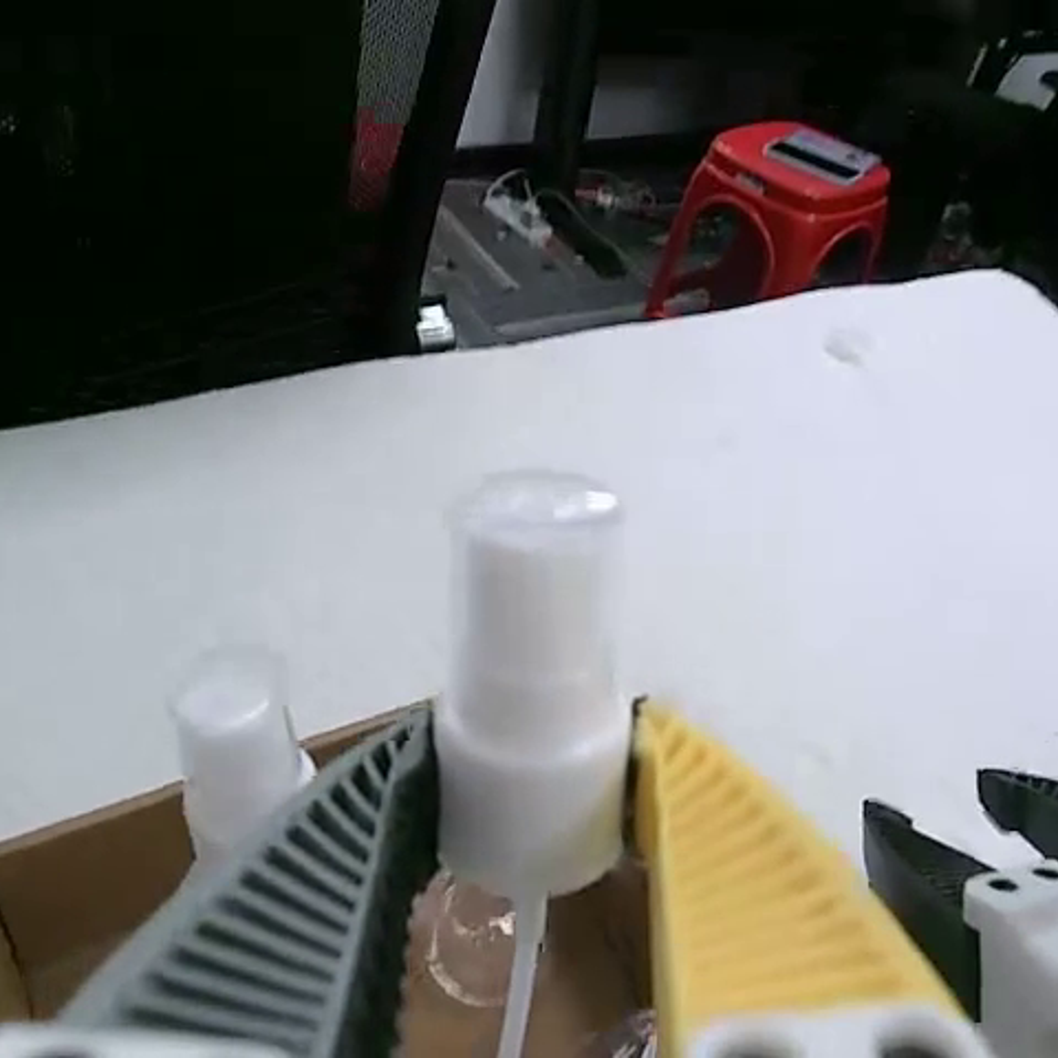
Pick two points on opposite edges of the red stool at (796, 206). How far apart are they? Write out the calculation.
Physical size ≈ 34.2 cm
Endpoints: (673, 226), (887, 193)
Size in pixels = √((887 − 673)² + (226 − 193)²) = 217 px
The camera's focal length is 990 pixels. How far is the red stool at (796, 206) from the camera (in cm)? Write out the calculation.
Depth = focal length × physical size ÷ size in pixels = 990 × 34.2 ÷ 217 = 156.0 cm
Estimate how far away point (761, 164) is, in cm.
154.1
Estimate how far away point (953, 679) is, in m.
0.379
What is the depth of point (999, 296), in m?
0.612
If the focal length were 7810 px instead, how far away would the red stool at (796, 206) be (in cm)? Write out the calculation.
Depth = focal length × physical size ÷ size in pixels = 7810 × 34.2 ÷ 217 = 1230.9 cm
